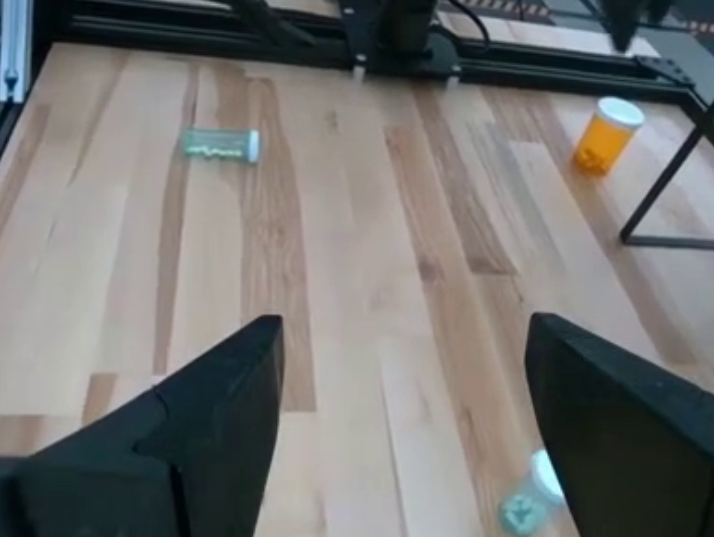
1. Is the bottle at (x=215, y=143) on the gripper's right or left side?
Left
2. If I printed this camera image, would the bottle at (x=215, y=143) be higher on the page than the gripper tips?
Yes
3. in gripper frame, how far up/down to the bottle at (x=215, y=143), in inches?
2.0 inches down
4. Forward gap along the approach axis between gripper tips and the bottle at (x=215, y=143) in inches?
16.5 inches
